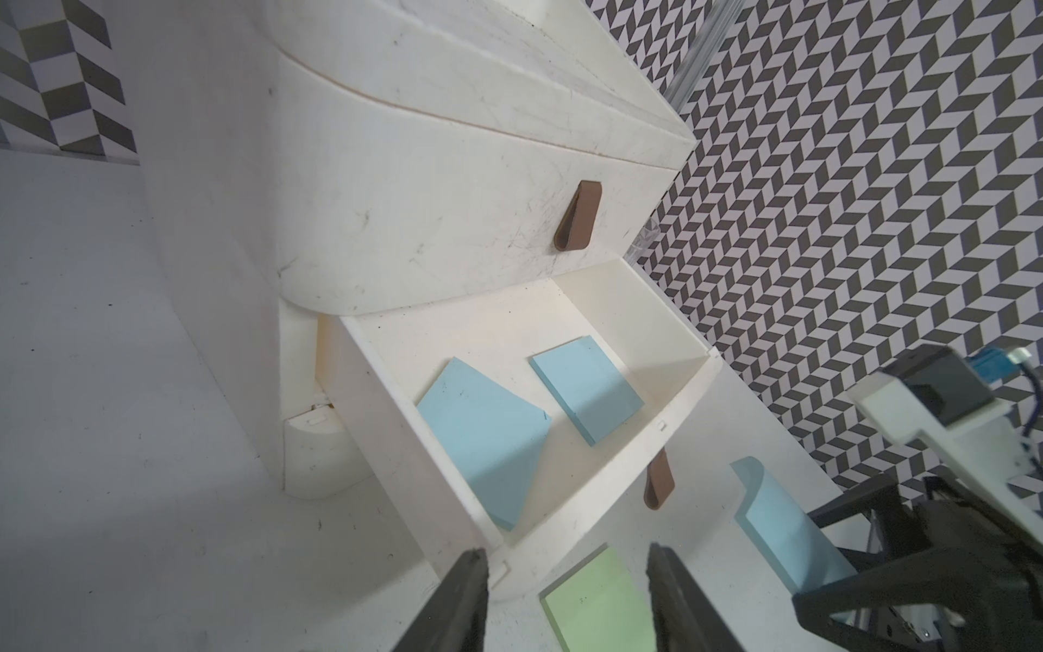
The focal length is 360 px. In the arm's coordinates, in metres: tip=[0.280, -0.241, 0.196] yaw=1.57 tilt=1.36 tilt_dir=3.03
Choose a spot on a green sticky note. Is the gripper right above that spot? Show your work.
Green sticky note: pixel (595, 607)
Going straight down, the gripper lands at: (503, 586)
Gap right in the image ≈ 0.133 m
Gap up in the image ≈ 0.047 m (measured in the arm's xy plane; from this camera angle, the point appears below the landing spot)
Image right, in the arm's axes = (cos(yaw), sin(yaw)) = (cos(1.57), sin(1.57)) = (0.001, 1.000)
Image up, in the arm's axes = (-sin(yaw), cos(yaw)) = (-1.000, 0.001)
Move = gap right × image right + gap up × image up = 0.133 × (0.001, 1.000) + 0.047 × (-1.000, 0.001) = (-0.047, 0.133) m
Goal = tip + move = (0.280, -0.241) + (-0.047, 0.133) = (0.233, -0.108) m
Length of the move = √((-0.047)² + 0.133²) = 0.141 m
Lined up (within 0.02 m)? 0.141 ≥ 0.02, so no
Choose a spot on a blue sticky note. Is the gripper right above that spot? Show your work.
Blue sticky note: pixel (577, 372)
Going straight down, the gripper lands at: (503, 586)
Gap right in the image ≈ 0.069 m
Gap up in the image ≈ 0.162 m
Image right, in the arm's axes = (cos(yaw), sin(yaw)) = (cos(1.57), sin(1.57)) = (0.001, 1.000)
Image up, in the arm's axes = (-sin(yaw), cos(yaw)) = (-1.000, 0.001)
Move = gap right × image right + gap up × image up = 0.069 × (0.001, 1.000) + 0.162 × (-1.000, 0.001) = (-0.162, 0.069) m
Goal = tip + move = (0.280, -0.241) + (-0.162, 0.069) = (0.118, -0.172) m
Length of the move = √((-0.162)² + 0.069²) = 0.176 m
Lined up (within 0.02 m)? 0.176 ≥ 0.02, so no
